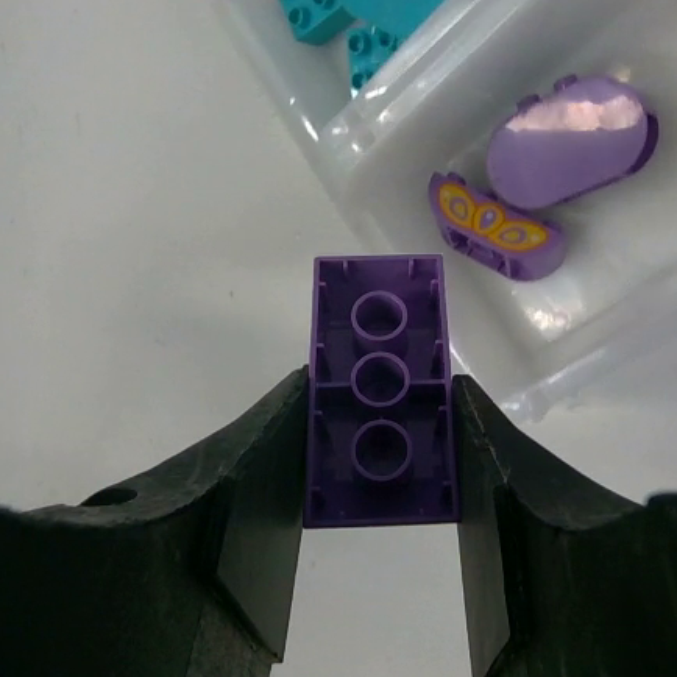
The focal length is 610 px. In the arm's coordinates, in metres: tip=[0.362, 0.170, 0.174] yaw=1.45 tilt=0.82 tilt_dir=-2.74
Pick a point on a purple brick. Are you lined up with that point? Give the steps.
Purple brick: at (381, 323)
Going straight down, the gripper lands at: (383, 388)
Offset right in the picture ≈ -0.004 m
Offset up in the picture ≈ 0.015 m
Picture right, in the arm's axes = (cos(yaw), sin(yaw)) = (cos(1.45), sin(1.45)) = (0.121, 0.993)
Picture up, in the arm's axes = (-sin(yaw), cos(yaw)) = (-0.993, 0.121)
Move = offset right × picture right + offset up × picture up = -0.004 × (0.121, 0.993) + 0.015 × (-0.993, 0.121) = (-0.015, -0.002) m
Goal = tip + move = (0.362, 0.170) + (-0.015, -0.002) = (0.347, 0.168) m
Length of the move = √((-0.015)² + (-0.002)²) = 0.015 m
Lined up (within 0.02 m)? 0.015 < 0.02, so yes
